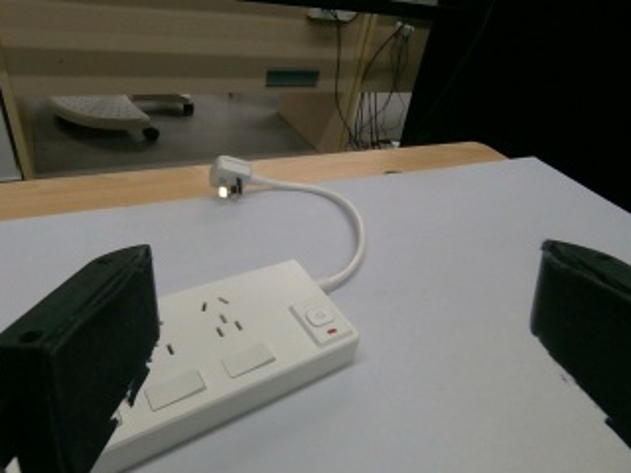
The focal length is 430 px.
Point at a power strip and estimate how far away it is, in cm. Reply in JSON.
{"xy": [227, 345], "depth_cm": 25.9}
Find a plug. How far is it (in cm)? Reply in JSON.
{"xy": [229, 178], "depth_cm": 42.0}
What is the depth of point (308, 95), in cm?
192.4
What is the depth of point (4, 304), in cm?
28.4
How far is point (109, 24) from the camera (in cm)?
120.9
